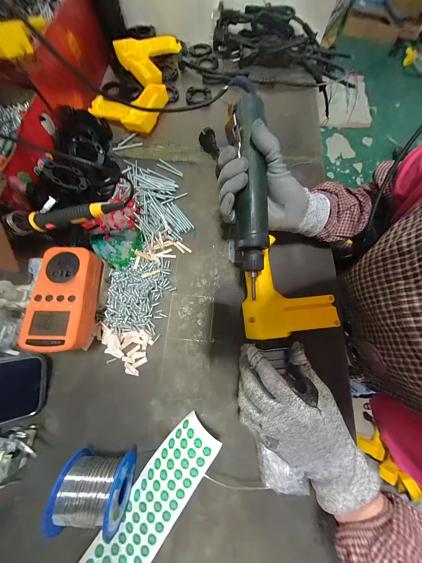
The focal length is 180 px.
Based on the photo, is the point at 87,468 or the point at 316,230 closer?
the point at 87,468

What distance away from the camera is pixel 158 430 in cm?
23.8

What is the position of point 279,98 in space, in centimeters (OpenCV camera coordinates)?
(16.4, -44.0, 43.0)

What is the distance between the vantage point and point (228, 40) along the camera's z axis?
0.432 metres

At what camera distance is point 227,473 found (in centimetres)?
22.8

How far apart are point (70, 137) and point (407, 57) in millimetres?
2641

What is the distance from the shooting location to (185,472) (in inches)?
8.12

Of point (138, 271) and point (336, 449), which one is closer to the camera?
point (336, 449)

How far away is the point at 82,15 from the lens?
1.316 feet

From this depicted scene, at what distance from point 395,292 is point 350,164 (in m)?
1.572

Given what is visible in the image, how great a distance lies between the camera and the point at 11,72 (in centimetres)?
27.3

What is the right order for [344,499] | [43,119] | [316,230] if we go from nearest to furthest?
[344,499] → [316,230] → [43,119]

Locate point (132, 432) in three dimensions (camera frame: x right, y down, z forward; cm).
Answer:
(-10.5, 20.1, 23.9)

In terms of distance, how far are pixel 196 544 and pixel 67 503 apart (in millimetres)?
153

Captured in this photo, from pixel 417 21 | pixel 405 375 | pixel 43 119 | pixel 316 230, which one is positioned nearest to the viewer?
pixel 405 375

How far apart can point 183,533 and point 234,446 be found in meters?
0.101

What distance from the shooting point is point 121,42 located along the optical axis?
402mm

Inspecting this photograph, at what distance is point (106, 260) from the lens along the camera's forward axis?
0.275 metres

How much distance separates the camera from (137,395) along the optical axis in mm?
254

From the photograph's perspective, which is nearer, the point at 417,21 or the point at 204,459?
the point at 204,459

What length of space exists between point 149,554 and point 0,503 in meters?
0.192

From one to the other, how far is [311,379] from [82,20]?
0.841 meters

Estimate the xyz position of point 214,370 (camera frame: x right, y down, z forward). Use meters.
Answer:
(0.005, 0.129, 0.260)
